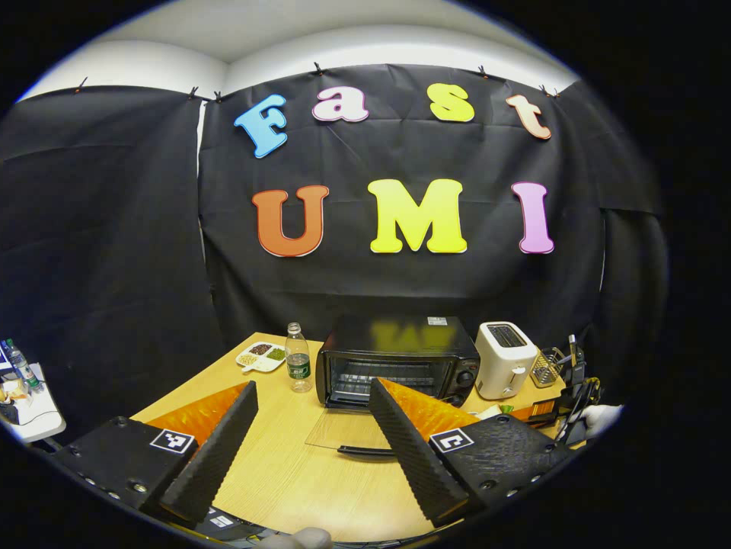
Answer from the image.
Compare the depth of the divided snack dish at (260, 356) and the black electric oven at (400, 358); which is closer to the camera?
the black electric oven
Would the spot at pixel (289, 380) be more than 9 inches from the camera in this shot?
yes
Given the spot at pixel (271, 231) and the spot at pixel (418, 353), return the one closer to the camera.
the spot at pixel (418, 353)
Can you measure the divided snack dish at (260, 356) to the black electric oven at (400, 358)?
17.6 inches
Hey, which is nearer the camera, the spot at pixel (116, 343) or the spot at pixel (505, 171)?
the spot at pixel (116, 343)
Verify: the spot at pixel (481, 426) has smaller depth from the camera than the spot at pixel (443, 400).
yes
